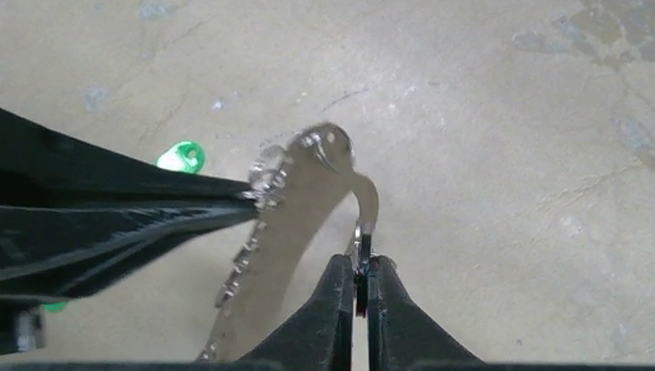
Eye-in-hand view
In this picture, how far from the camera is point (505, 307)?
=> Roughly 278 millimetres.
Give the depth of point (14, 263) relative to the camera.
=> Roughly 150 millimetres.
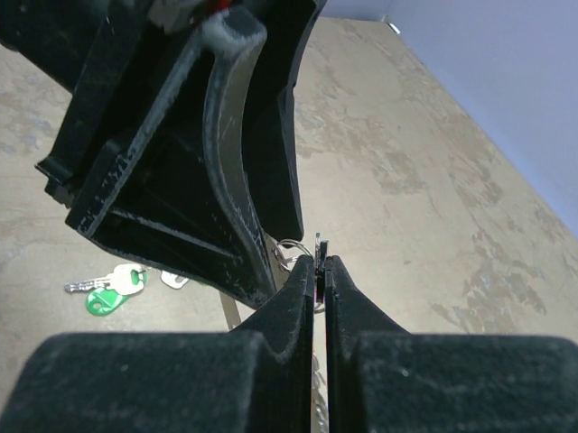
In this picture, how far from the camera is point (451, 310)?
=> Roughly 404 millimetres.
Give the depth of point (170, 248) relative to the camera.
=> Roughly 164 millimetres.
